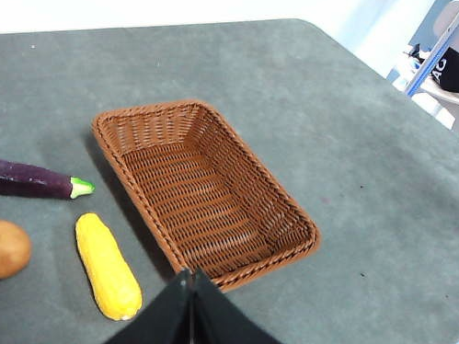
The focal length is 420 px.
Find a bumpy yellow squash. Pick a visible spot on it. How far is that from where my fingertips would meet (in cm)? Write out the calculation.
Where the fingertips would meet: pixel (190, 282), depth ≈ 13.3 cm
Bumpy yellow squash: pixel (115, 287), depth ≈ 41.4 cm
Ahead = object depth - fingertip depth = 41.4 - 13.3 = 28.1 cm
Right of the fingertips ≈ -7.5 cm
Down from the fingertips ≈ 6.1 cm
Distance = sqrt(ahead^2 + right^2 + down^2) = sqrt(28.1^2 + (-7.5)^2 + 6.1^2) = 29.7 cm
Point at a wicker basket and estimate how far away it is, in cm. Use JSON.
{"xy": [222, 218], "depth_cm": 55.3}
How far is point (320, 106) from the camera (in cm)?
83.0
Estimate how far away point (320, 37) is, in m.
1.060
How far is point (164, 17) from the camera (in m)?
0.881
